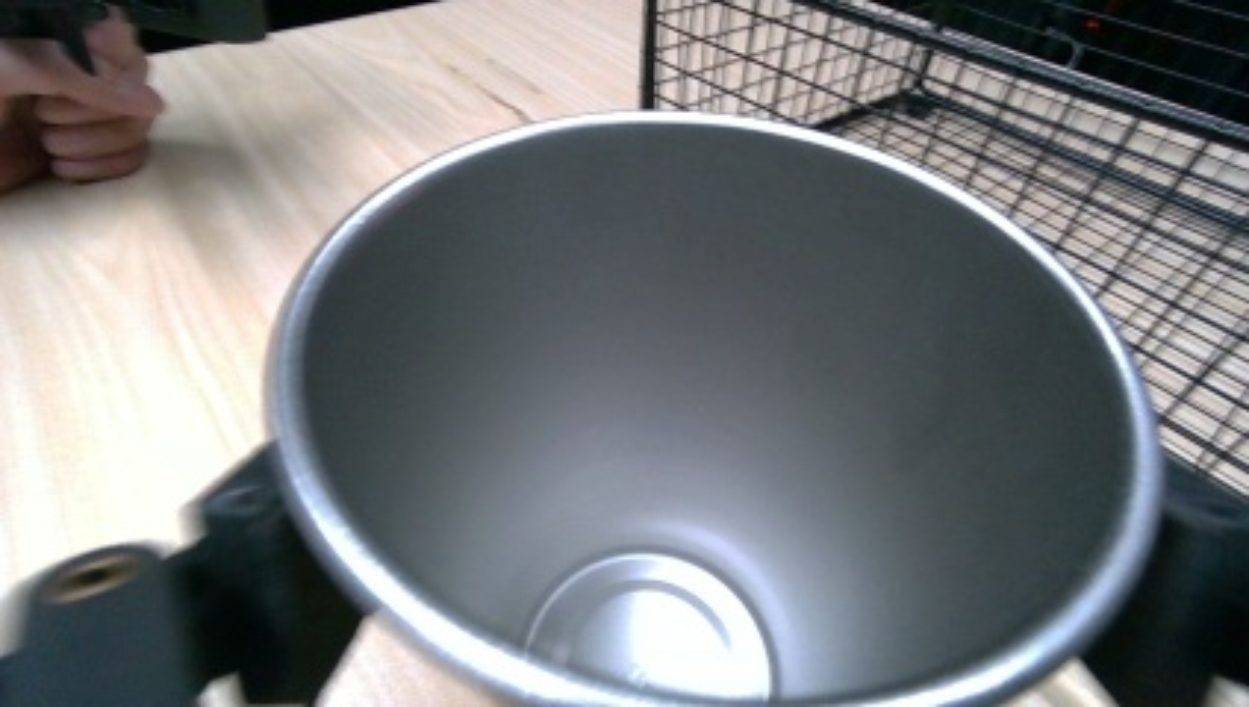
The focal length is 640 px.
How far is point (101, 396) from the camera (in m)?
0.198
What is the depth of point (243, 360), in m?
0.211
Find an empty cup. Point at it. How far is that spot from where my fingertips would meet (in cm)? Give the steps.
Where the fingertips would meet: pixel (674, 390), depth ~ 11.2 cm
Empty cup: pixel (708, 399), depth ~ 11.2 cm
Forward = object depth - fingertip depth = 11.2 - 11.2 = 0.0 cm
Right of the fingertips ~ 0.6 cm
Down from the fingertips ~ 0.2 cm
Straight-line distance = sqrt(forward**2 + right**2 + down**2) = sqrt(0.0**2 + 0.6**2 + 0.2**2) = 0.6 cm
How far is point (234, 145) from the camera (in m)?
0.309
